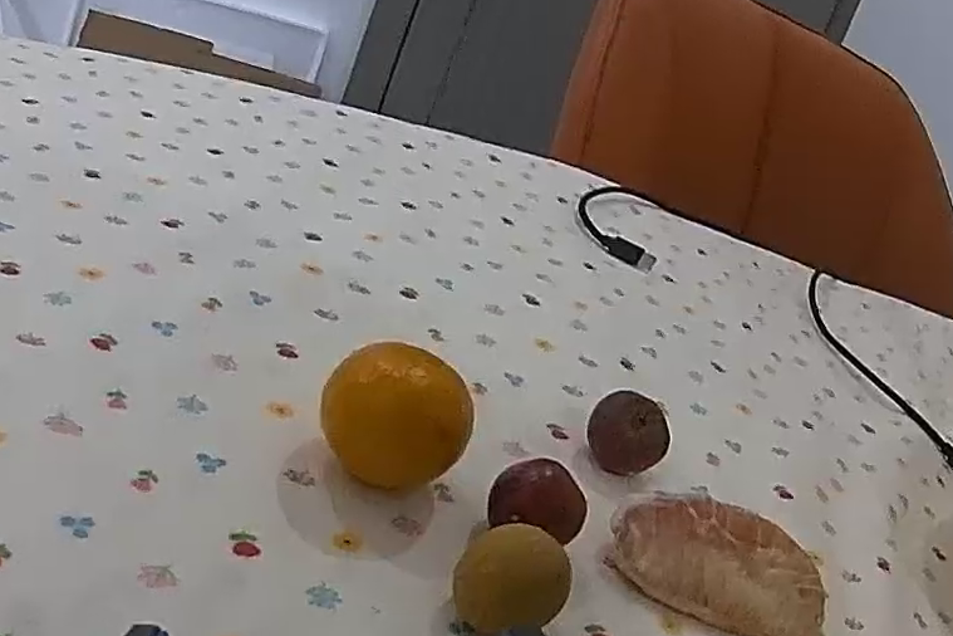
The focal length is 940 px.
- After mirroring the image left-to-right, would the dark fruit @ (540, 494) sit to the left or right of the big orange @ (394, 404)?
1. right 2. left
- 2
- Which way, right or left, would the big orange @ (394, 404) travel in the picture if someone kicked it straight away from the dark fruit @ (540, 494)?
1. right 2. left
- 2
